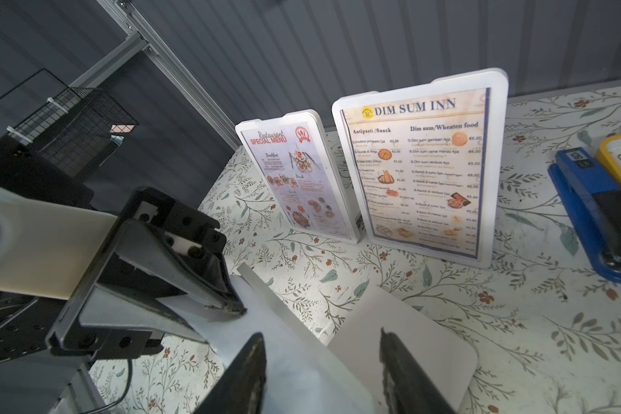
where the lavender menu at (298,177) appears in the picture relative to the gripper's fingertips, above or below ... above
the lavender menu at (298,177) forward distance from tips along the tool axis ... 29.7 cm
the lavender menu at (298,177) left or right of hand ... left
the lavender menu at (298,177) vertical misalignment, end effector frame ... 3.8 cm down
